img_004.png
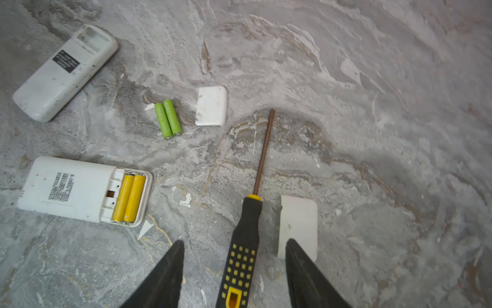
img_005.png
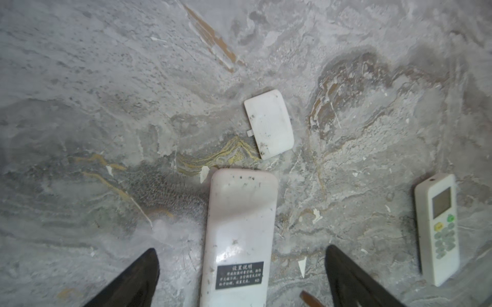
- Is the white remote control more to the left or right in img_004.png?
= left
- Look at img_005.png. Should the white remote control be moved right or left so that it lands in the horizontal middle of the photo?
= left
